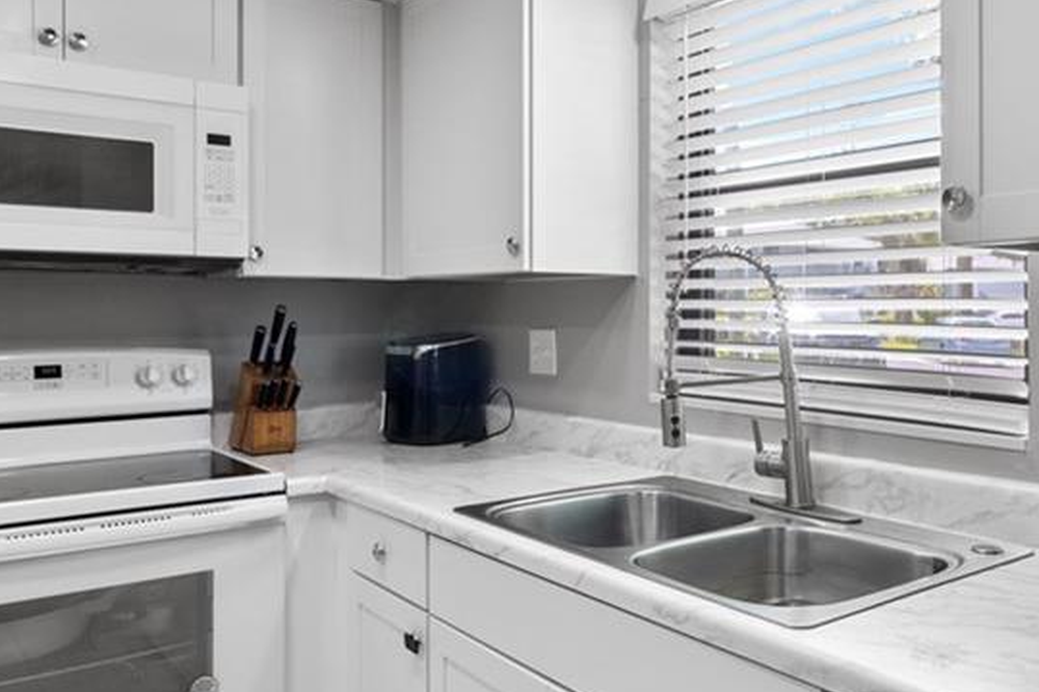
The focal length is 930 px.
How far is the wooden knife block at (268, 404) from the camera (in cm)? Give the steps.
Edges: (262, 366), (262, 456)
True span ≈ 24.0 cm
Span in the image = 456 - 366 = 90 px
Distance from the camera = focal length * true span / span in the image = 930 * 24.0 / 90 = 248.0 cm
